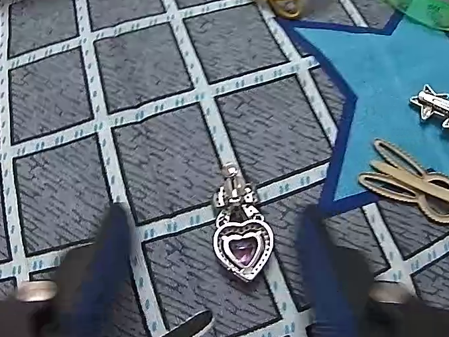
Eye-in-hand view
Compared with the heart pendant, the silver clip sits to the right in the photo.
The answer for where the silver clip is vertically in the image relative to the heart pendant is up.
